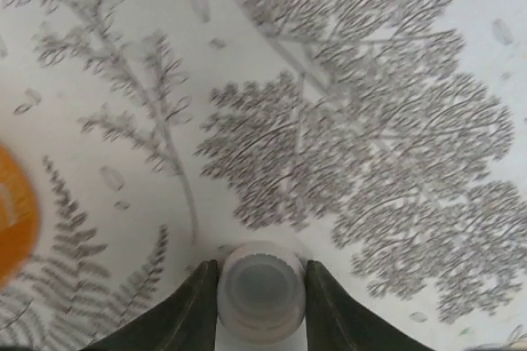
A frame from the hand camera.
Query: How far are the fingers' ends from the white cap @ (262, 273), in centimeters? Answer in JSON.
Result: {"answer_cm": 0.3}
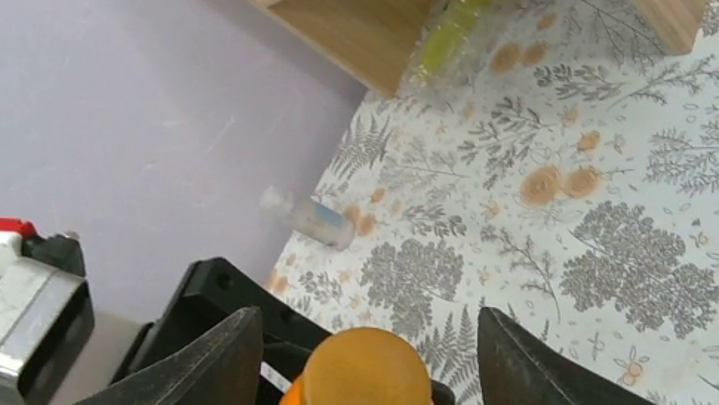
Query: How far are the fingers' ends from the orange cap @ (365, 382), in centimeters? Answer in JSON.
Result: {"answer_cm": 3.1}
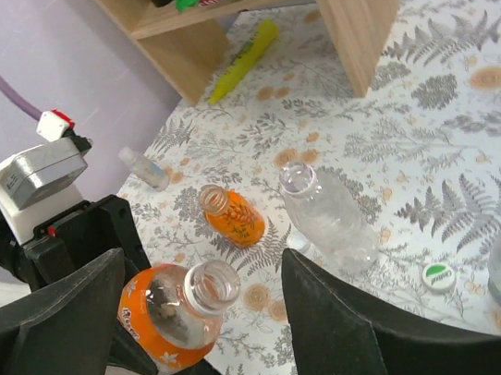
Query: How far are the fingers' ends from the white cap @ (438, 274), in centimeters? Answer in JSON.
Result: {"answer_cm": 35.4}
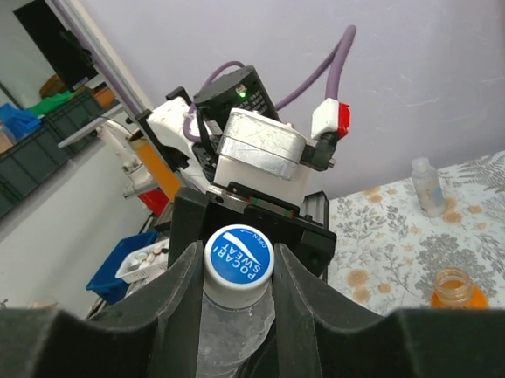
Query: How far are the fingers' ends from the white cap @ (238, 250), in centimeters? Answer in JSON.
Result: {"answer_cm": 2.0}
